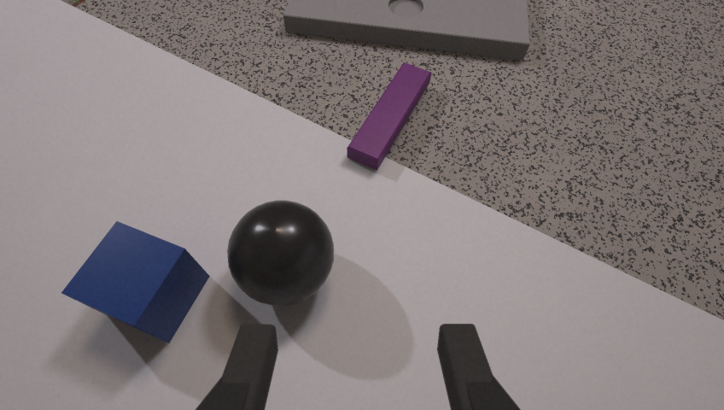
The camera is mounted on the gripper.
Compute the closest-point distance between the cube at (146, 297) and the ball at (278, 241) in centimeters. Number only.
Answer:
1.3
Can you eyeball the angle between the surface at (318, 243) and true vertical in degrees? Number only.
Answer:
40
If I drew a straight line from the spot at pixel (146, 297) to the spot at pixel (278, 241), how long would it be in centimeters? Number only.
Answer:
4.8
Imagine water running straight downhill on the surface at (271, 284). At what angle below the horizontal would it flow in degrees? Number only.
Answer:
57
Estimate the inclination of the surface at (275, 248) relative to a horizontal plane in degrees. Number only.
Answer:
22
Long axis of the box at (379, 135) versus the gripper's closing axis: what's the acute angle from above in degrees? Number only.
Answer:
63
